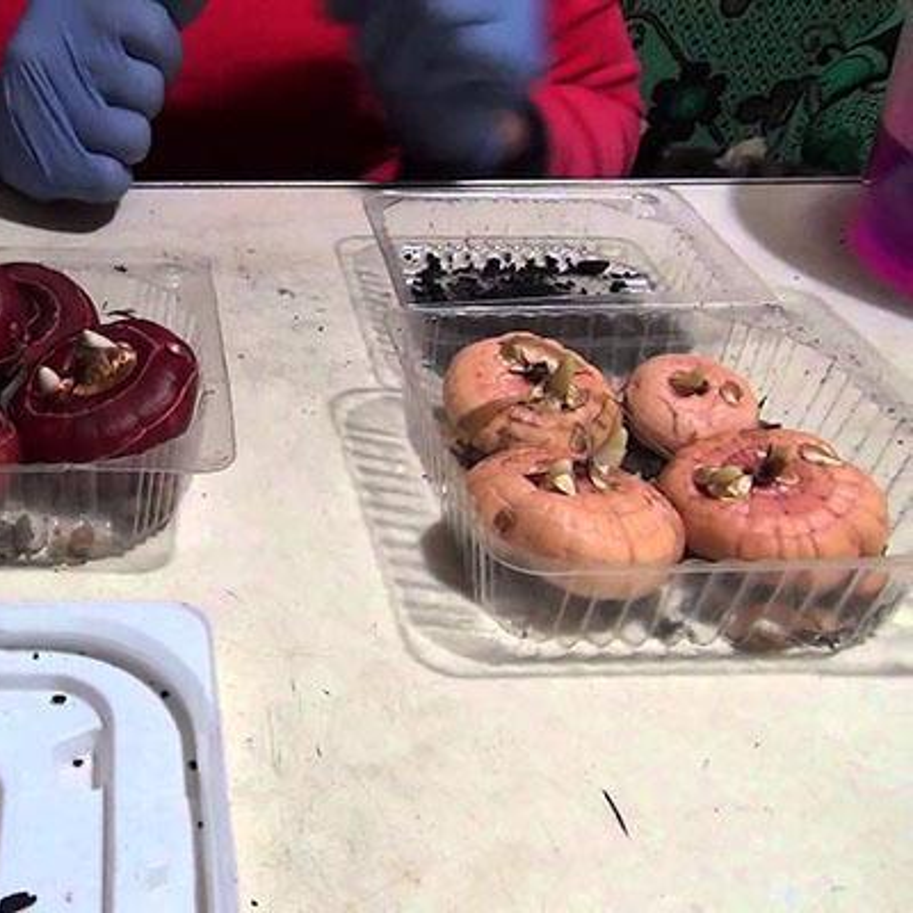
the plastic clamshell container at [688, 592]–the dark red gladiolus corm at [108, 393] distance:
20.8 cm
lens-to-plastic clamshell container at [688, 592] distance:
73.1 cm
the dark red gladiolus corm at [108, 393] distance from lens:
75.1 cm
point [544, 217] behind point [62, 309] (depth):
16.3 cm
closer to viewer point [861, 288] vs point [341, 617]:
point [341, 617]
real distance point [544, 217] to point [62, 309]:
26.5 cm
